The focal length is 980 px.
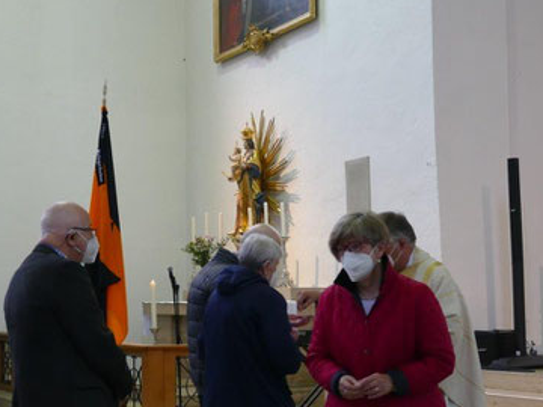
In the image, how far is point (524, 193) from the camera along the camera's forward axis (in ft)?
33.4

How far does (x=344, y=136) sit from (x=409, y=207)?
138 centimetres

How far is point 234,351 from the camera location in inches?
142

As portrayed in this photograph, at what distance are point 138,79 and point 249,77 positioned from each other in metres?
2.16

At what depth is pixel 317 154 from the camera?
1149cm

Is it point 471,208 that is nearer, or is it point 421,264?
point 421,264

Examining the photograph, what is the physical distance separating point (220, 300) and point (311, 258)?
7.88 metres

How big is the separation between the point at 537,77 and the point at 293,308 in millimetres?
6840

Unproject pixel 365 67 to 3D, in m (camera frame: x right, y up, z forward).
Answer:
(1.02, 1.48, 10.72)

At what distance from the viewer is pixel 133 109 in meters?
14.2

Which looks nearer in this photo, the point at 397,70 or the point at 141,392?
the point at 141,392

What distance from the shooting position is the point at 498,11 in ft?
33.5

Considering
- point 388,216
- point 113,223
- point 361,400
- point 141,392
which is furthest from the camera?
point 141,392

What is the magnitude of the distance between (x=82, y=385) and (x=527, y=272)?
7591 millimetres

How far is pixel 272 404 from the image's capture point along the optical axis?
3.59 metres

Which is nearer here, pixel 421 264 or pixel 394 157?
pixel 421 264

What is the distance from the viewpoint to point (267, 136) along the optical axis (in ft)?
40.8

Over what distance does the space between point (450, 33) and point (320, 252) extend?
296 cm

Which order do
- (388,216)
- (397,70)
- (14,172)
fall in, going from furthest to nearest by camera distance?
(14,172) → (397,70) → (388,216)

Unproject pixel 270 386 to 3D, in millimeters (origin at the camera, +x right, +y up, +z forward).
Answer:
(-3, -679, 3611)

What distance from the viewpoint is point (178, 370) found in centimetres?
826

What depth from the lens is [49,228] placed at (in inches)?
135

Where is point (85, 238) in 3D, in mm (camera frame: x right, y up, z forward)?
(-667, -127, 3462)
